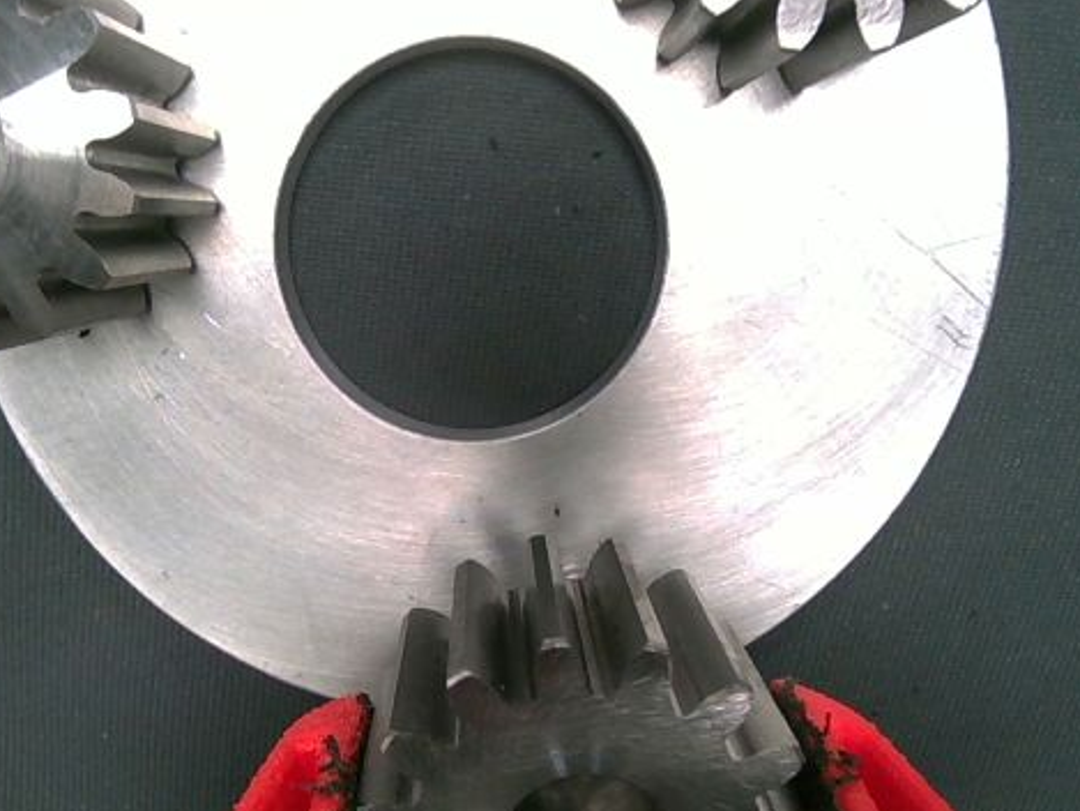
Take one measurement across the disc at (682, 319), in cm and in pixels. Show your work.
Physical span ≈ 11.3 cm
Edge pixels: (141, 319), (984, 319)
Apparent span = 984 - 141 = 843 px
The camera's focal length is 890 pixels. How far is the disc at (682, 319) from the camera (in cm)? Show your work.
Distance = focal length * physical span / apparent span = 890 * 11.3 / 843 = 11.9 cm
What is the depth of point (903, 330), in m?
0.12
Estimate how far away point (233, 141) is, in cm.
11.2
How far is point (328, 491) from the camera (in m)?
0.12
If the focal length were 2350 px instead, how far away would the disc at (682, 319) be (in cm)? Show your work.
Distance = focal length * physical span / apparent span = 2350 * 11.3 / 843 = 31.5 cm
